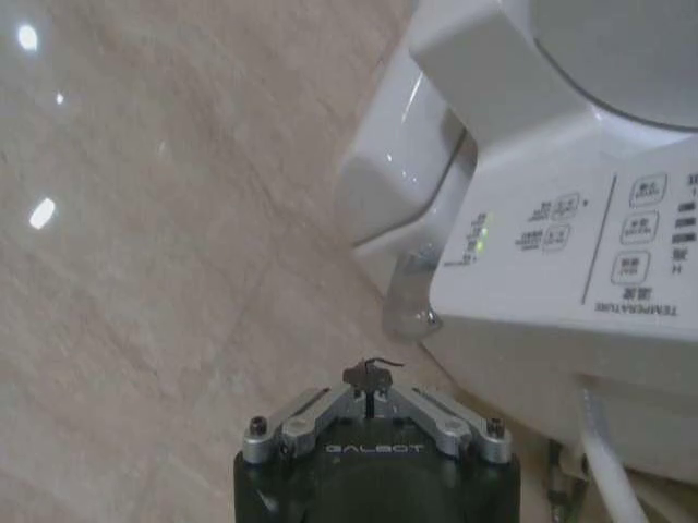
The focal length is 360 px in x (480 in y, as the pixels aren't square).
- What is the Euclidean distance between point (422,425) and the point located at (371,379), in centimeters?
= 4.2
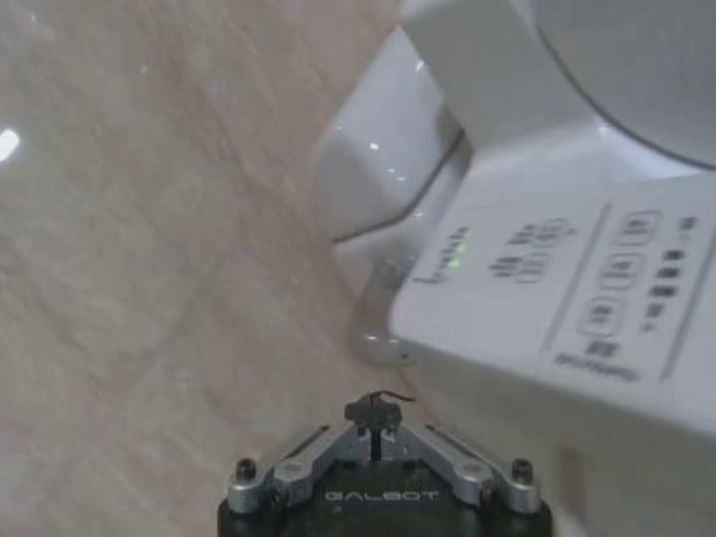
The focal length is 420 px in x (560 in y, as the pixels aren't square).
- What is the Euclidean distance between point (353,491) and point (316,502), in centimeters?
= 1.1
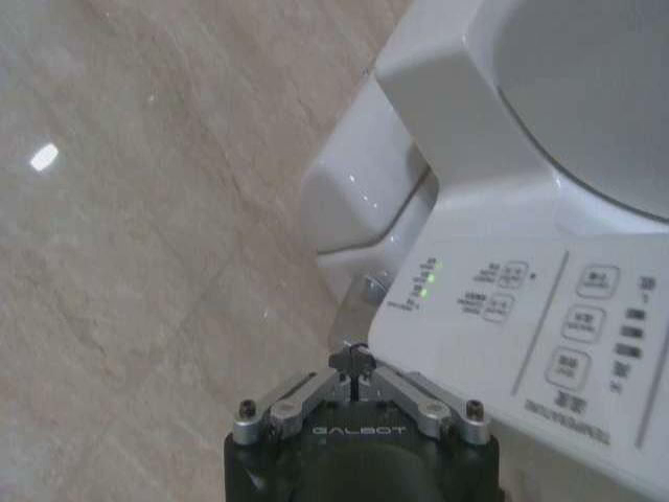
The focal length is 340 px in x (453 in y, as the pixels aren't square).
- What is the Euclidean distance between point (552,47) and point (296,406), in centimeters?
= 15.4
